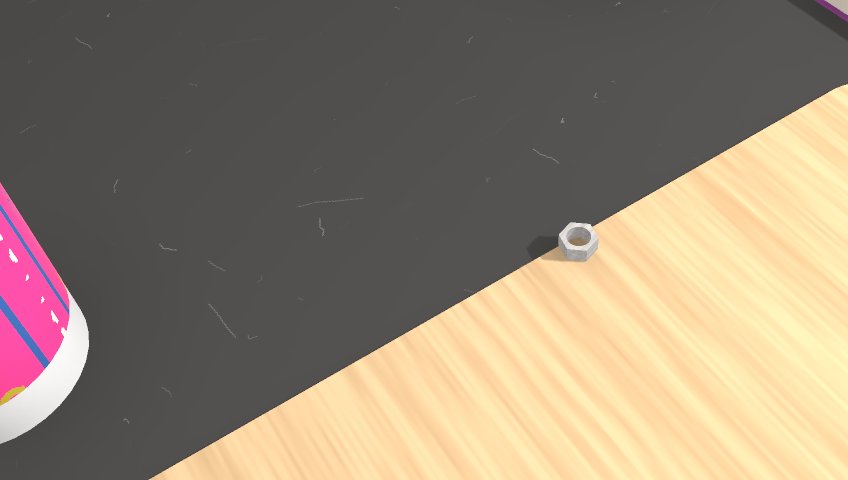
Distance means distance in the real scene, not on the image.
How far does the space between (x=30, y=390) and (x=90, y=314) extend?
0.04 metres

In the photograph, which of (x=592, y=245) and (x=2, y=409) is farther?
(x=592, y=245)

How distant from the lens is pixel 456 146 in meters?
0.32

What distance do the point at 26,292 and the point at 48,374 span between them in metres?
0.03

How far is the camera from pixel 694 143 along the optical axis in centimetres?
31.0

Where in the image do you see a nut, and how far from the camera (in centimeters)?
[578,233], 28.8 centimeters

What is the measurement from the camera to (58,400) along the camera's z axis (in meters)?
0.27

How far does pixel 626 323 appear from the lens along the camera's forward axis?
27.0cm

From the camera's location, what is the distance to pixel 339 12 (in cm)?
36.4

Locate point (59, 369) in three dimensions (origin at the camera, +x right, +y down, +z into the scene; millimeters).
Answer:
(-97, 34, 268)

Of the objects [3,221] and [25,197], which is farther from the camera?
[25,197]

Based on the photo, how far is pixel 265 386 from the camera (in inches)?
10.65

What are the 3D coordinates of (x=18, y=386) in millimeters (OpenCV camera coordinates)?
(-103, 37, 257)

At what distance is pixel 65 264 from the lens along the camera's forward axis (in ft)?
0.99

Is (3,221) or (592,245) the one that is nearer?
(3,221)

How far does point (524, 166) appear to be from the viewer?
310 mm

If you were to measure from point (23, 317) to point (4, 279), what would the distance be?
0.045ft

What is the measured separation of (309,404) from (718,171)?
5.43 inches
